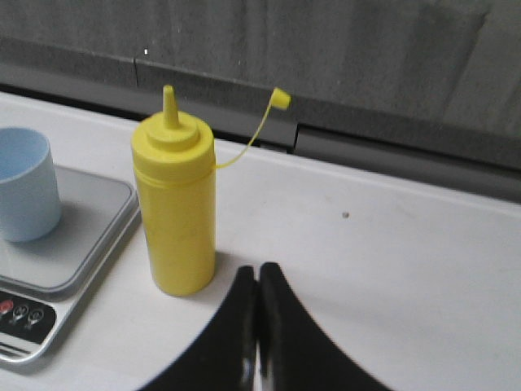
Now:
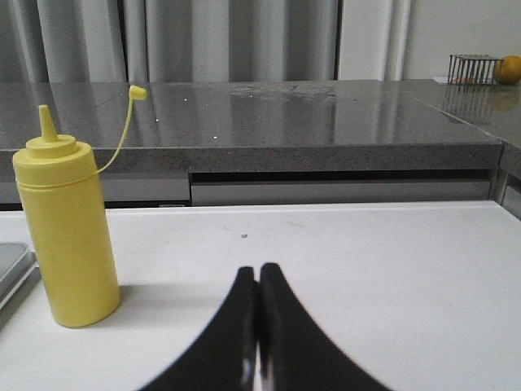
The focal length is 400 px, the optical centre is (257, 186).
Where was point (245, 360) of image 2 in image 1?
on the gripper
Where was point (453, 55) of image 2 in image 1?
out of view
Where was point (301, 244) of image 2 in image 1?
[408, 244]
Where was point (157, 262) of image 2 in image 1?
[252, 228]
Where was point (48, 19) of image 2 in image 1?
out of view
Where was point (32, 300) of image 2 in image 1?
[133, 247]
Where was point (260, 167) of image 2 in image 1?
[383, 135]
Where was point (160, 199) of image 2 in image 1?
[263, 138]
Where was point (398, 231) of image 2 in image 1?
out of view
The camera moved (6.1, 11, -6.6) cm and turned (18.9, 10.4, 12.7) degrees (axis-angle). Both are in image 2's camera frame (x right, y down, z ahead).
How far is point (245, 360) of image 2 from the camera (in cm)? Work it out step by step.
In image 1: it moves with the camera, so can't triangulate
Depth by eye ≈ 6.9 cm
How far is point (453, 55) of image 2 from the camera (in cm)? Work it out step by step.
In image 1: out of view, so can't triangulate
Depth by eye ≈ 111.0 cm
